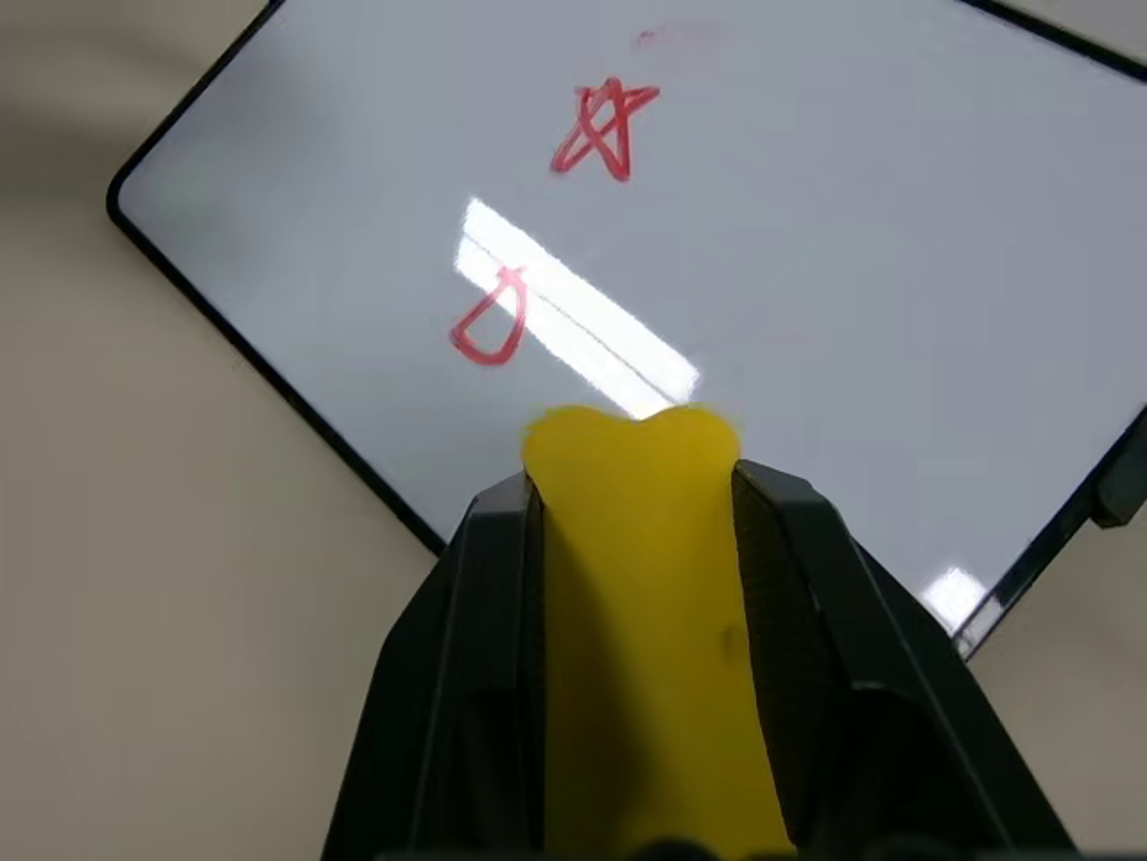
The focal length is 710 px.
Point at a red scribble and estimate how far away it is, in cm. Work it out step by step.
Position in the image: (508, 277)
Endpoints: (470, 358), (526, 288)
Apparent span = √((526 - 470)² + (358 - 288)²) = 90 px
Real span ≈ 2.1 cm
Distance = focal length · real span / apparent span = 710 · 2.1 / 90 = 16.6 cm
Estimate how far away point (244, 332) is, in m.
0.183
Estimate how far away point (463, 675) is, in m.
0.063
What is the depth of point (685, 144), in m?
0.161
